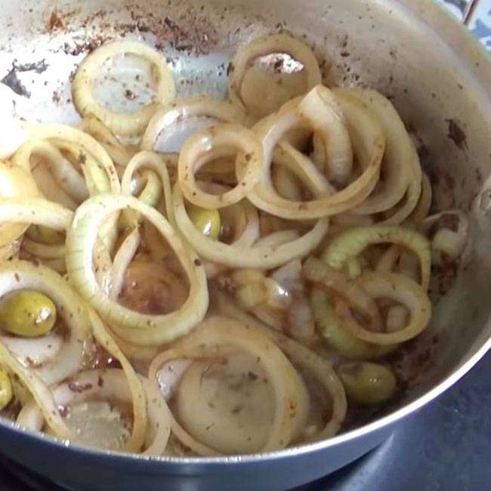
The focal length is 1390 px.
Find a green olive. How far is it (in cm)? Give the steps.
Pixel: (367, 382)
Edge pixels: (338, 372), (395, 392)
Span in the image = √((395 − 338)² + (392 − 372)²) = 60 px
Actual span ≈ 2.3 cm
Depth = focal length × actual span ÷ span in the image = 1390 × 2.3 ÷ 60 = 53.3 cm
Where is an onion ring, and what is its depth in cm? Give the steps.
Pixel: (114, 116)
Edge pixels: (72, 95), (173, 78)
Span in the image = √((173 − 72)² + (95 − 78)²) = 102 px
Actual span ≈ 4.5 cm
Depth = focal length × actual span ÷ span in the image = 1390 × 4.5 ÷ 102 = 61.3 cm
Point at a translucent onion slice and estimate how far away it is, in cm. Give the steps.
Pixel: (270, 360)
Edge pixels: (188, 336), (304, 419)
Span in the image = √((304 − 188)² + (419 − 336)²) = 143 px
Actual span ≈ 5.4 cm
Depth = focal length × actual span ÷ span in the image = 1390 × 5.4 ÷ 143 = 52.5 cm
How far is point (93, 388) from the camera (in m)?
0.522
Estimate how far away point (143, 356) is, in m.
0.536
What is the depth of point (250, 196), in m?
0.566
